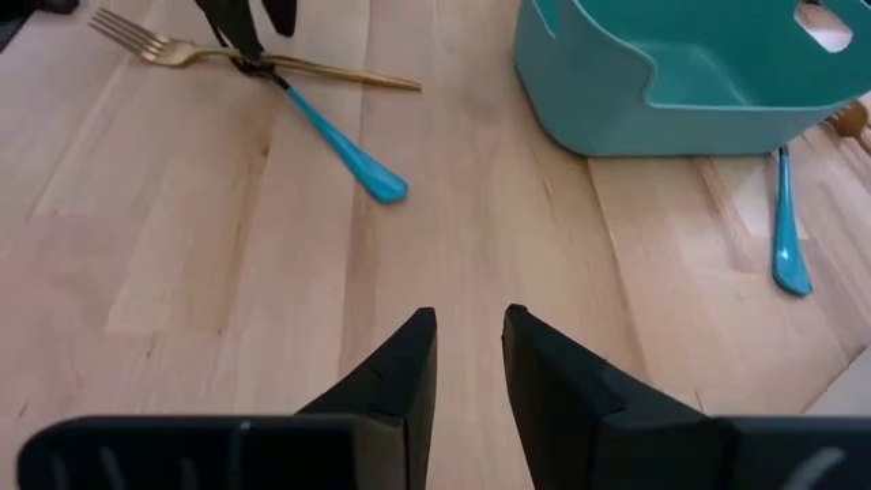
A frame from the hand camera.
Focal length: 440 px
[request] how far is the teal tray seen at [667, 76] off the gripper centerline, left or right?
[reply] Right by 165 millimeters
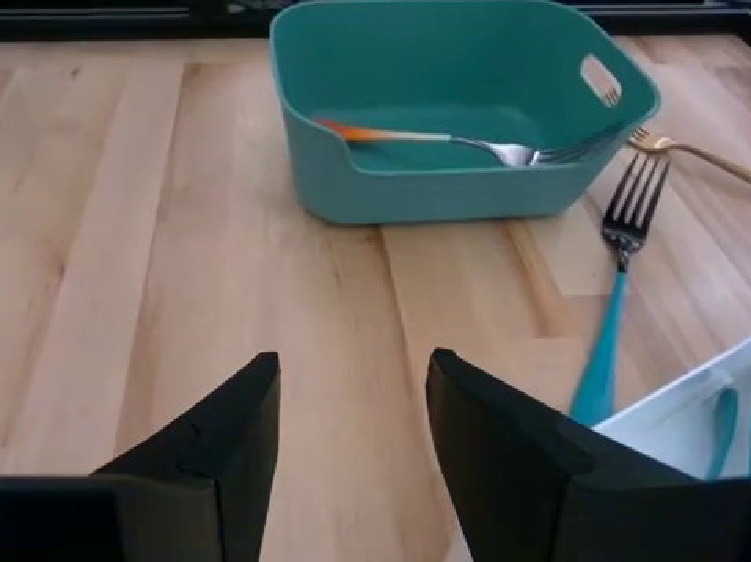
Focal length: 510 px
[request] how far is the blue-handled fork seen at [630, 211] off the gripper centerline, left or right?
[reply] Right by 195 millimeters
